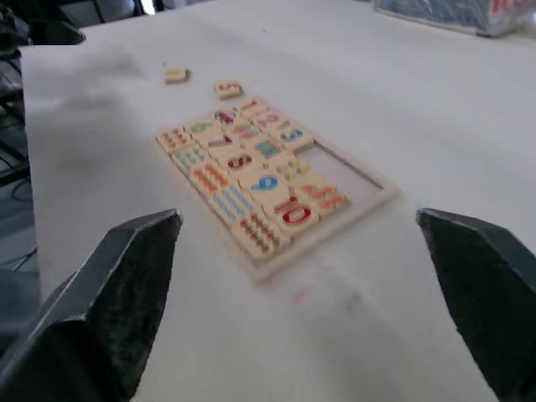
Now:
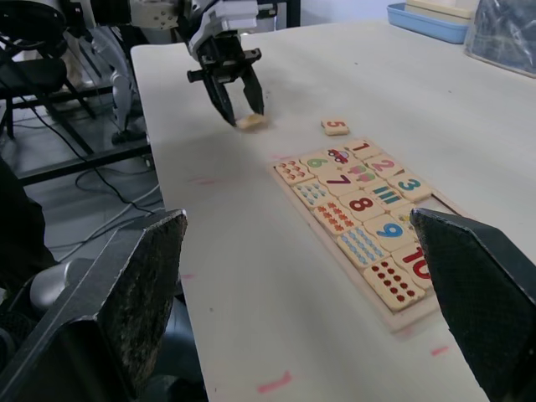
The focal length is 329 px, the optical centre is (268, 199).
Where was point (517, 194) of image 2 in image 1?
[398, 131]
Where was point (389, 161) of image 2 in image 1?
[274, 115]
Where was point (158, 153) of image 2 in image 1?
[34, 138]
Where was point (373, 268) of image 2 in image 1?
[242, 223]
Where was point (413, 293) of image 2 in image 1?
[277, 241]
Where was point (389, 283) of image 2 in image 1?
[256, 236]
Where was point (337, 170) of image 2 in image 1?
[220, 132]
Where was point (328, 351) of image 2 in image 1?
[182, 315]
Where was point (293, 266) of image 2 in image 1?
hidden
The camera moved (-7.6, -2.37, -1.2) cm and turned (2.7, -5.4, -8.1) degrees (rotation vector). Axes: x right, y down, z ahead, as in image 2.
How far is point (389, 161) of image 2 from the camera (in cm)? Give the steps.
Match in image 1: (274, 115)
Lens distortion: small
Without the rotation = (274, 115) rotated by (-2.7, 5.4, 8.1) degrees = (316, 135)
Shift in x = 316 − 389 = -73 px
Pixels from centre = 316 − 268 = 48 px
Depth = (focal length × move right − pixels from centre × move ahead) ÷ shift = (329 × (-7.6) − 48 × (-1.2)) ÷ (-73) = (-2500.4 − (-57.6)) ÷ (-73) = -2442.8 ÷ (-73) = 33.5 cm
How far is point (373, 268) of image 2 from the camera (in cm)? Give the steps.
Match in image 1: (242, 223)
Lens distortion: small
Without the rotation = (242, 223) rotated by (-2.7, 5.4, 8.1) degrees = (269, 237)
Shift in x = 269 − 373 = -104 px
Pixels from centre = 269 − 268 = 1 px
Depth = (focal length × move right − pixels from centre × move ahead) ÷ shift = (329 × (-7.6) − 1 × (-1.2)) ÷ (-104) = (-2500.4 − (-1.2)) ÷ (-104) = -2499.2 ÷ (-104) = 24.0 cm
